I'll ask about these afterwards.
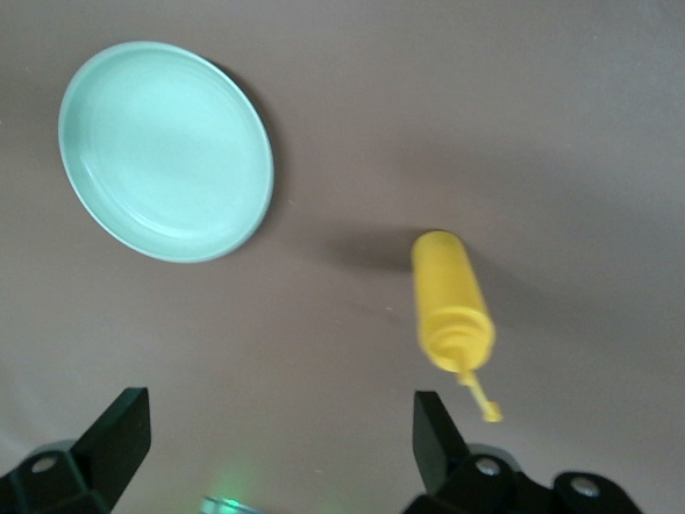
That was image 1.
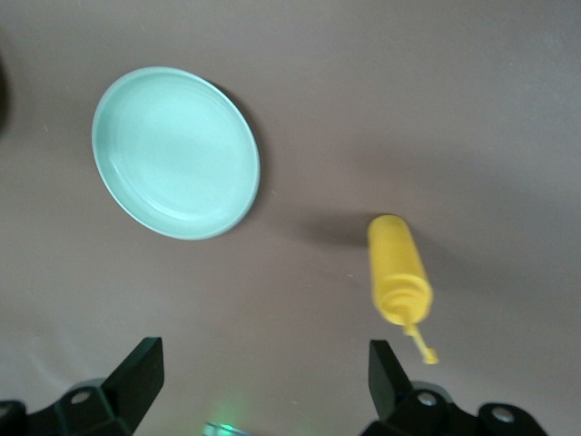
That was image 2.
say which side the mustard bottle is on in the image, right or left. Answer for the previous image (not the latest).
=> Right
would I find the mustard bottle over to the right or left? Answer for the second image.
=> Right
